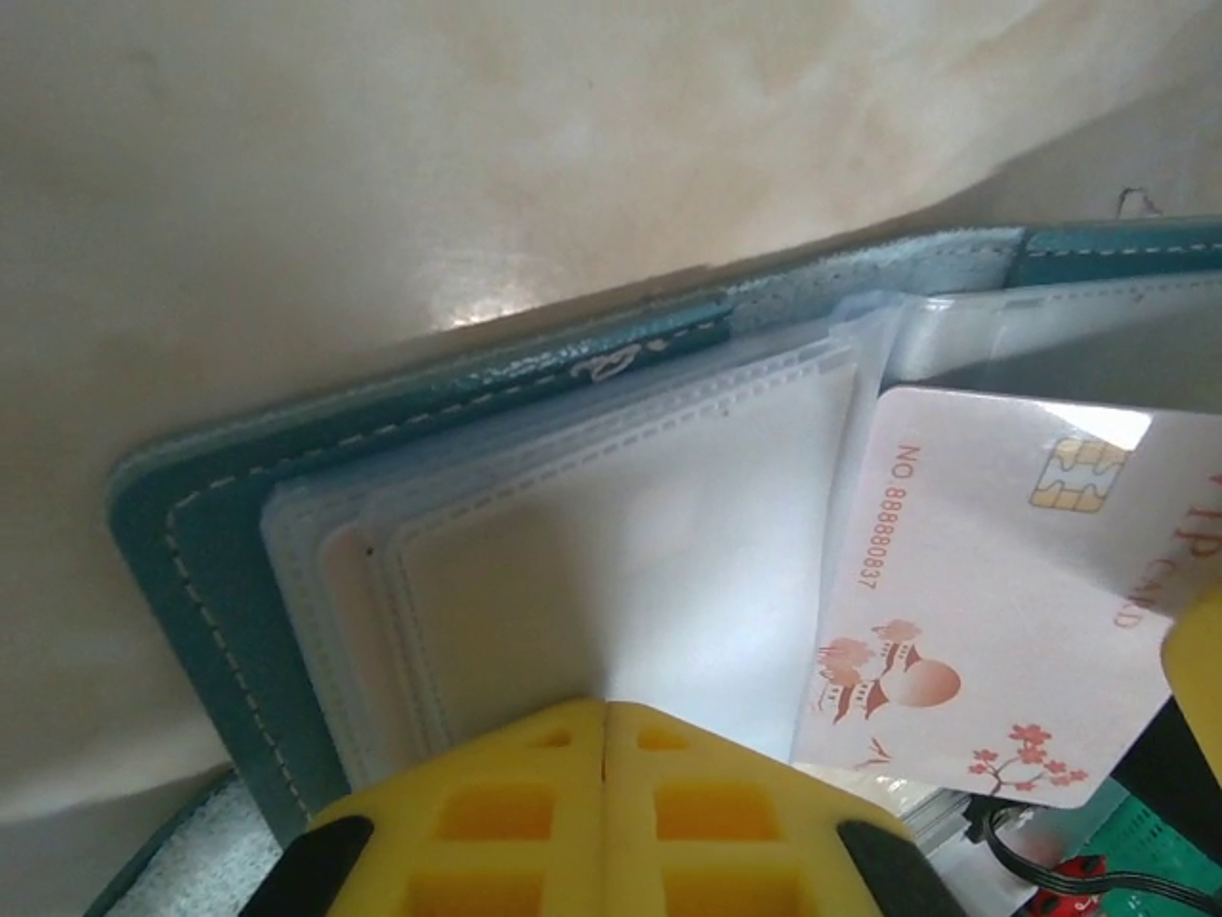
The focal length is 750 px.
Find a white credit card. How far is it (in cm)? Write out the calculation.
Position in the image: (1028, 539)
Edge pixels: (841, 561), (1171, 617)
Span in pixels = sqrt((1171 - 841)^2 + (617 - 561)^2) = 335 px
True span ≈ 4.9 cm
Distance from the camera = focal length * true span / span in pixels = 750 * 4.9 / 335 = 11.0 cm
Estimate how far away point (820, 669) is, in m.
0.122
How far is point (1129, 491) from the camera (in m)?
0.097
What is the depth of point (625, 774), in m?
0.073
